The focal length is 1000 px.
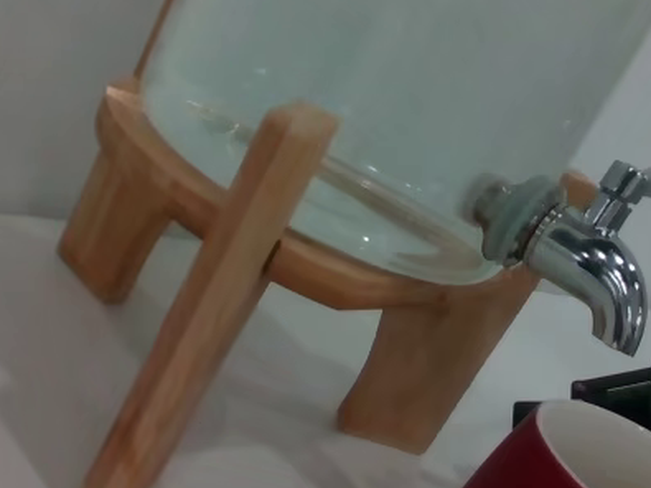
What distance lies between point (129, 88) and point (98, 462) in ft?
0.420

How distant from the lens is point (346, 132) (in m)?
0.303

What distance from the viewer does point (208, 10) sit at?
12.13 inches

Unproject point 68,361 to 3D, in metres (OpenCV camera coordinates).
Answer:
(-0.091, 0.042, 0.355)

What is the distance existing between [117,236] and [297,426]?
0.103 m

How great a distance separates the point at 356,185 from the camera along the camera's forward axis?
0.311 meters

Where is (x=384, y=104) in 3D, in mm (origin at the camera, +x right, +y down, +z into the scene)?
(18, -41, 298)

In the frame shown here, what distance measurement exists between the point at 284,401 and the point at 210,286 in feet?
0.512

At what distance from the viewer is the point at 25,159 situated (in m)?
0.432

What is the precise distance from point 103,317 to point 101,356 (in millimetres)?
30

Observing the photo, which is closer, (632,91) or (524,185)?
(524,185)

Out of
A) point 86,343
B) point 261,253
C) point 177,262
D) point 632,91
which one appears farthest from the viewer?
point 632,91

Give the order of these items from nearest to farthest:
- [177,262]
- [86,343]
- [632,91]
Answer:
1. [86,343]
2. [177,262]
3. [632,91]

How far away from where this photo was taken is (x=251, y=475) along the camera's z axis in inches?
13.67

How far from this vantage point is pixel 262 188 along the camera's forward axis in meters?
0.252

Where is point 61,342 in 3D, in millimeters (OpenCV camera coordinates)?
(-96, 36, 364)

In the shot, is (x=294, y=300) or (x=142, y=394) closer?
(x=142, y=394)

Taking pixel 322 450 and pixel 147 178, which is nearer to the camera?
pixel 147 178

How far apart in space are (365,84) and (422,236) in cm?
5.7

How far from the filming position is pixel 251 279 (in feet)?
0.887

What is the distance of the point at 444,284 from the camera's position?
12.41 inches

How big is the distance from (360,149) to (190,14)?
0.069m

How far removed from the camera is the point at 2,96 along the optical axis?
1.348ft
